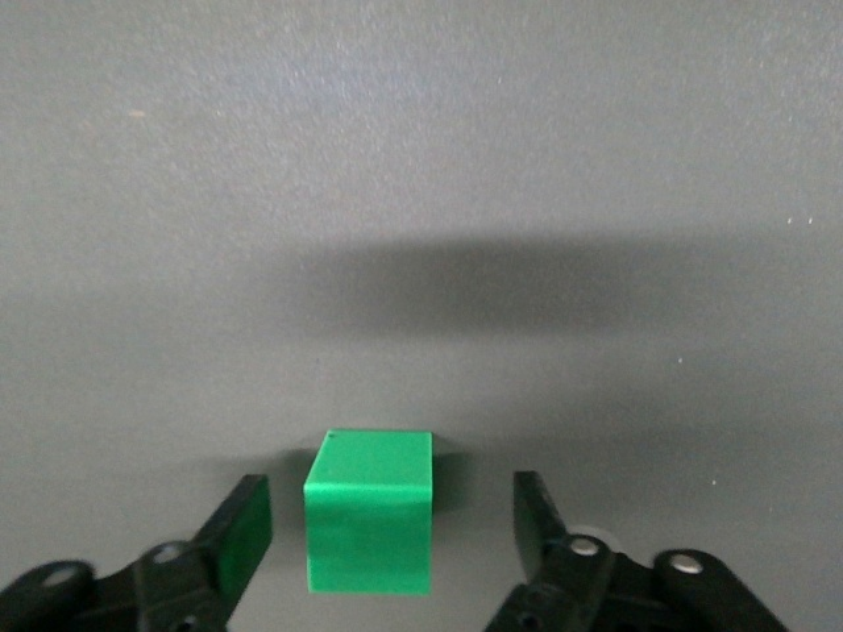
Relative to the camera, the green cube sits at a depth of 14.0 cm.
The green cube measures 3.5 cm across.
